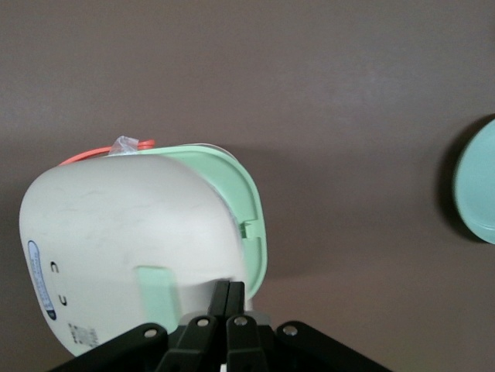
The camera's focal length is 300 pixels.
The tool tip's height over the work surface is 26.3 centimetres.
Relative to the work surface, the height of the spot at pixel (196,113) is 0.0 centimetres.
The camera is 40.6 centimetres above the work surface.
